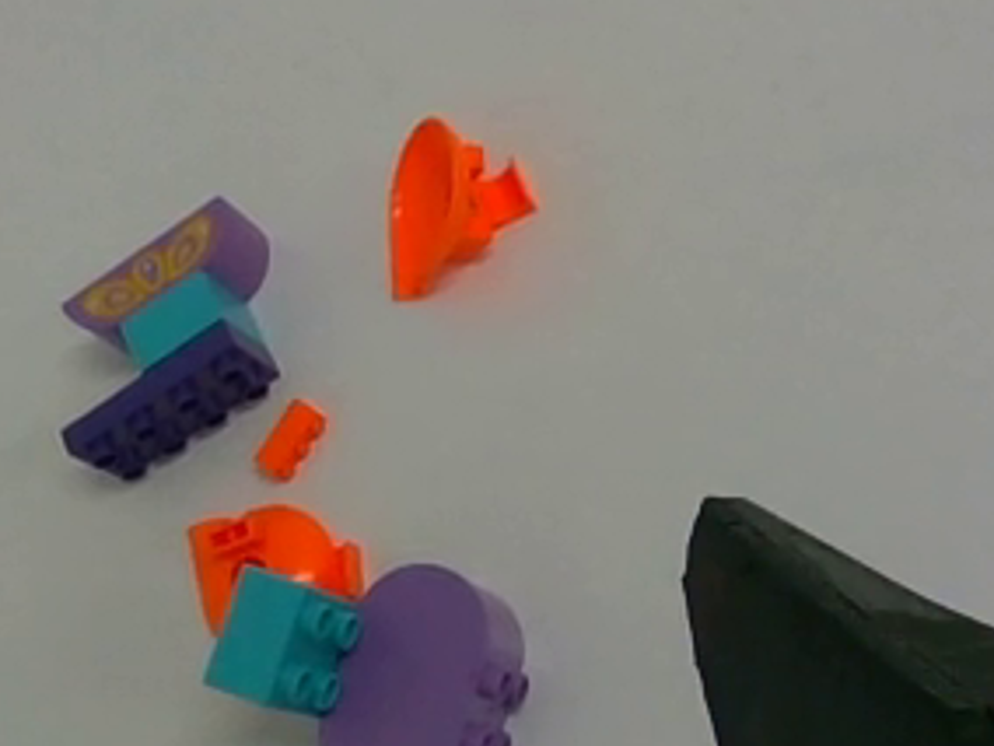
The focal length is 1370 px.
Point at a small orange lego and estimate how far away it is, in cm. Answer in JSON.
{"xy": [449, 208], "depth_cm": 41.1}
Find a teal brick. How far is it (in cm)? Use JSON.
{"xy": [288, 635], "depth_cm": 33.6}
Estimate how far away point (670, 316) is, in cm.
38.7
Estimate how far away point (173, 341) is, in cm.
41.9
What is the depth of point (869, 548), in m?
0.345
